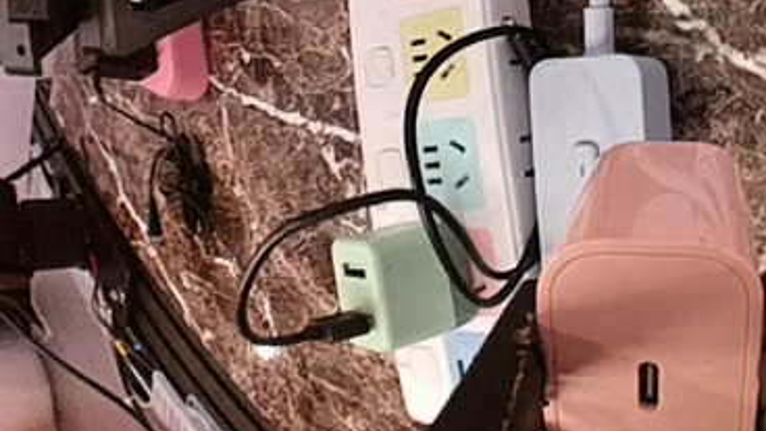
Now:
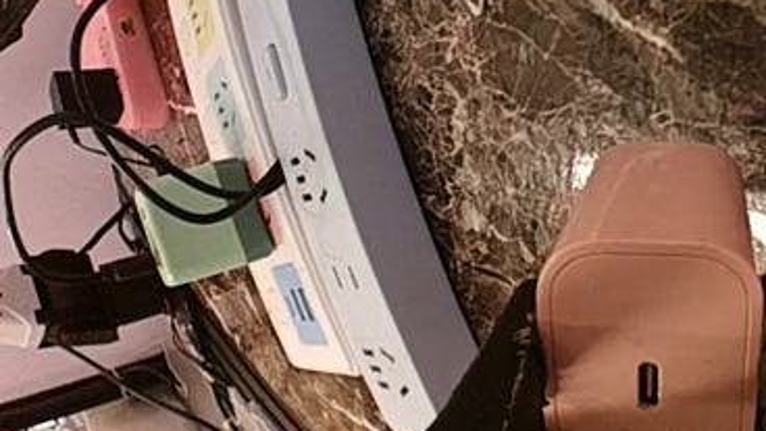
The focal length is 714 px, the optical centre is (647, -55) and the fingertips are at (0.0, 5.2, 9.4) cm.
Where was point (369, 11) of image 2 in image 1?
[686, 130]
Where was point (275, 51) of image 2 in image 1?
[596, 150]
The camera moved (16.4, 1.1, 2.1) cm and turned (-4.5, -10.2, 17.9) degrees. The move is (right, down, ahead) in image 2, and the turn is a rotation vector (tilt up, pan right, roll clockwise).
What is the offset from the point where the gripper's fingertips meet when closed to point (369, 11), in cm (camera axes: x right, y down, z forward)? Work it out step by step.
In image 1: (686, 130)
Lens distortion: large, but it mostly cancels out here
Corrected for the turn = (686, 130) rotated by (4.5, 10.2, -17.9) degrees = (860, 36)
Disparity in x = 860 - 369 = 491 px
Pixels from centre = 860 - 647 = 213 px
Depth = (focal length × move right - pixels from centre × move ahead) / disparity = (714 × 16.4 - 213 × 2.1) / 491 = (11709.6 - 447.3) / 491 = 11262.3 / 491 = 22.9 cm
Right of the camera ≈ -9.5 cm
Down from the camera ≈ 2.3 cm
From the fingertips = (right, down, depth) - fingertips = (-9.5, 2.3, 22.9) - (0.0, 5.2, 9.4) = (-9.5, -2.9, 13.5) cm
Between the fingers? no
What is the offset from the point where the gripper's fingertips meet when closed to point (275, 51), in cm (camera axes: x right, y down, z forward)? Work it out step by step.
In image 1: (596, 150)
Lens distortion: too large to triangulate
Depth by eye ≈ 20.9 cm
Right of the camera ≈ -12.1 cm
Down from the camera ≈ 3.4 cm
From the fingertips = (right, down, depth) - fingertips = (-12.1, 3.4, 20.9) - (0.0, 5.2, 9.4) = (-12.1, -1.8, 11.5) cm
Between the fingers? no
